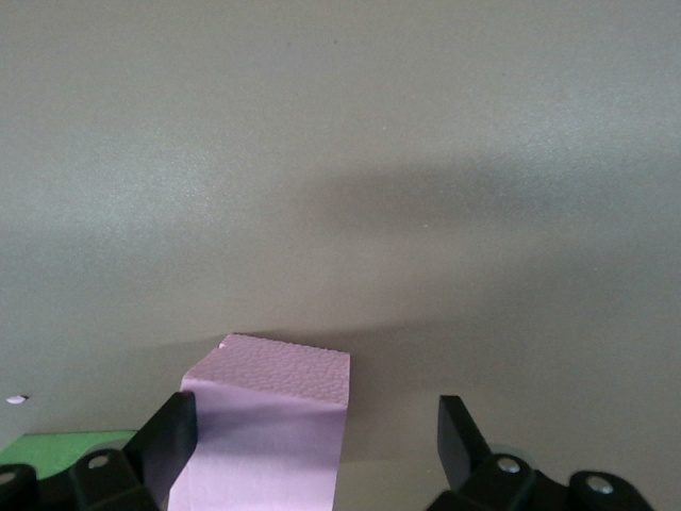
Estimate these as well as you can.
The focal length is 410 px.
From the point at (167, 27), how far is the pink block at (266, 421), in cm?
17
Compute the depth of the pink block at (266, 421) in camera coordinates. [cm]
14
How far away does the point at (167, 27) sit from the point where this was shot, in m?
0.18
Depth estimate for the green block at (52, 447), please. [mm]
192
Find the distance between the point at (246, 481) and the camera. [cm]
15
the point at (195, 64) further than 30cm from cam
no
